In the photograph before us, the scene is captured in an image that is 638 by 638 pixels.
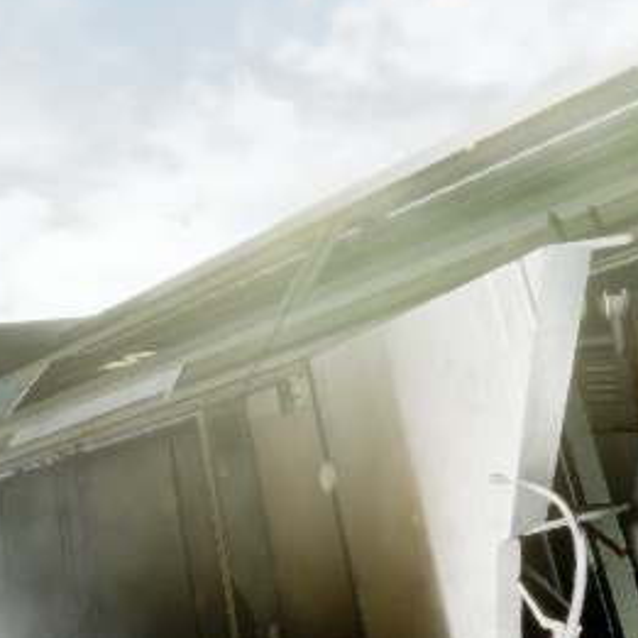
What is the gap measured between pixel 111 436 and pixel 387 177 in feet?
11.8

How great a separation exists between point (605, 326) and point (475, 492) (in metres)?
0.87

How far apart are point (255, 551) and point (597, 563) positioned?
1781mm

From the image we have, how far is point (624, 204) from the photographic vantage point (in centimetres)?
277

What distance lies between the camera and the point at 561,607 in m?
2.06

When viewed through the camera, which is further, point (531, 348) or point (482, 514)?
point (482, 514)

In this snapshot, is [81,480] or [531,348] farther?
[81,480]

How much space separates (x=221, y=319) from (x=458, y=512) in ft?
30.5

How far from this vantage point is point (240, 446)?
13.1ft

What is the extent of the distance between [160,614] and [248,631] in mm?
533

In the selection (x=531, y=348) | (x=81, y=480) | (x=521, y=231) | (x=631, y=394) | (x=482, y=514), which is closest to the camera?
(x=531, y=348)

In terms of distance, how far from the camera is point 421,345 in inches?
92.0

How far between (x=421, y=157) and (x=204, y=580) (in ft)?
13.3

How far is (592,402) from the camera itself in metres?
2.75

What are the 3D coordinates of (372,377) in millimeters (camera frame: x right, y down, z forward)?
(192, 176, 2644)

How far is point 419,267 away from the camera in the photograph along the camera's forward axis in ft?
11.8

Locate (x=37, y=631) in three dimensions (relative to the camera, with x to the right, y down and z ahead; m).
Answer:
(-1.47, 1.63, 4.95)

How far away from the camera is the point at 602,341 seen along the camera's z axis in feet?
8.86

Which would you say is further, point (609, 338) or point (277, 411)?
point (277, 411)

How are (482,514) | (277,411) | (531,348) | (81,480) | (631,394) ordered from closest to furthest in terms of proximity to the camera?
(531,348)
(482,514)
(631,394)
(277,411)
(81,480)

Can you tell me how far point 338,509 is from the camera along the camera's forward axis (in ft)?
9.93

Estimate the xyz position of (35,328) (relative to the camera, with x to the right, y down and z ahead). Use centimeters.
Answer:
(-361, 1, 1111)

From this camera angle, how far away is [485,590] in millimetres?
2235
